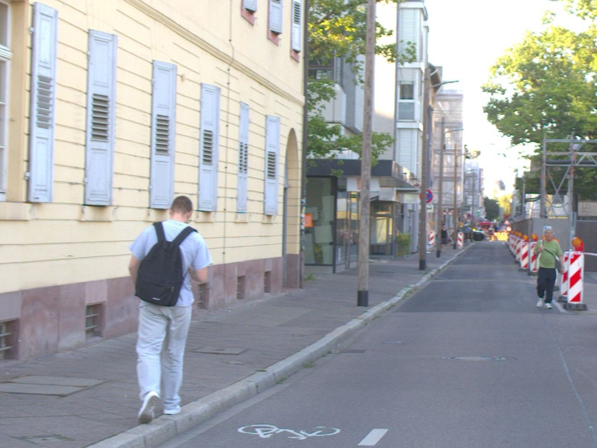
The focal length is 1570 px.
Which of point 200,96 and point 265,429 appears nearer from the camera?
point 265,429

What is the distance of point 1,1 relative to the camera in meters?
14.5

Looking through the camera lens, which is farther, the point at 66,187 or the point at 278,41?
the point at 278,41

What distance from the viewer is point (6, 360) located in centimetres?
1529

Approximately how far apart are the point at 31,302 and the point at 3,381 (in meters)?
2.42

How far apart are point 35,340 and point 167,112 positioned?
6453 millimetres

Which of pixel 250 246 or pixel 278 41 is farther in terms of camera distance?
pixel 278 41

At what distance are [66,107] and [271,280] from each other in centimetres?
1540

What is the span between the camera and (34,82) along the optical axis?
15.9 meters

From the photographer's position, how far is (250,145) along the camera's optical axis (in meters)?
28.8

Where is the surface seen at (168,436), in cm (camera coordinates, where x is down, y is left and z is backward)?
(153, 95, -1140)

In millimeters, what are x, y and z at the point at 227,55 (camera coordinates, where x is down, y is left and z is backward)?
(-2799, 1197, -26253)

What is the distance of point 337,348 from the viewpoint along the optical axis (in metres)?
20.6

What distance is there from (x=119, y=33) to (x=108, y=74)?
52 centimetres

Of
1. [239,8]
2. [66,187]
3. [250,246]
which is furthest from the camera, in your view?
[250,246]

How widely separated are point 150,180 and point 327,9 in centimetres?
2157

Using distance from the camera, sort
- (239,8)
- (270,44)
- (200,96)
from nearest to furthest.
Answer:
(200,96)
(239,8)
(270,44)

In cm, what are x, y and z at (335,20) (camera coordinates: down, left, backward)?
(-529, -97, -4103)

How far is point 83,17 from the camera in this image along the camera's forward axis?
1761 centimetres

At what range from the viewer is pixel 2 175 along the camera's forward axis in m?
15.8

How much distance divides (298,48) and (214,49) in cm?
961

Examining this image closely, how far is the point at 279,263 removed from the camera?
1282 inches

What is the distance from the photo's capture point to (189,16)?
23.0 m
